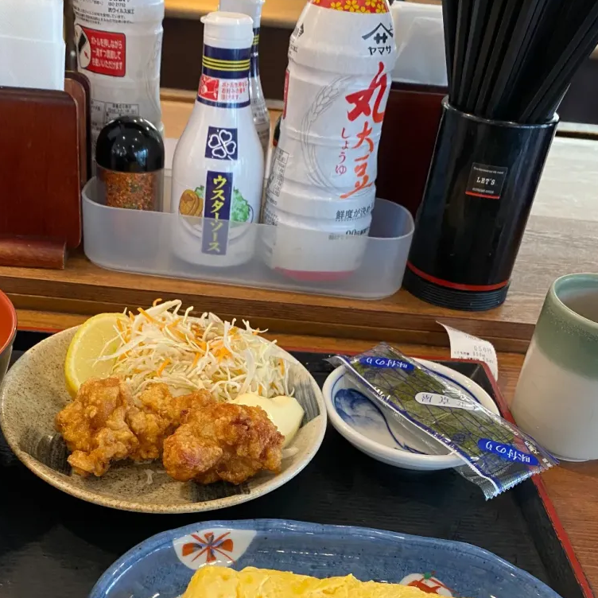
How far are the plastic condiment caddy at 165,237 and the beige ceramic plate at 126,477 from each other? Approximately 19.0 centimeters.
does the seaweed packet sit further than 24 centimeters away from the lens Yes.
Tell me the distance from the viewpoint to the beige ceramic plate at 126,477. Approximately 49.3 centimeters.
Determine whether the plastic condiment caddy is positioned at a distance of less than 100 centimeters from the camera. Yes.
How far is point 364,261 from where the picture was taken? Approximately 61.2 centimeters.
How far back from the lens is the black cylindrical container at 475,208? Approximately 58.2 centimeters.
